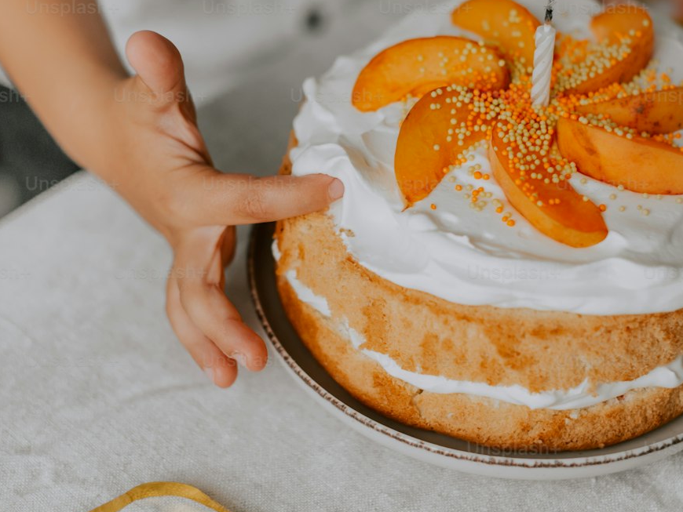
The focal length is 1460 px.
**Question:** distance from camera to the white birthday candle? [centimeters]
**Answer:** Depth: 56.2 cm.

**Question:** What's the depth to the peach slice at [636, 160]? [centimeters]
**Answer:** Roughly 55.5 cm.

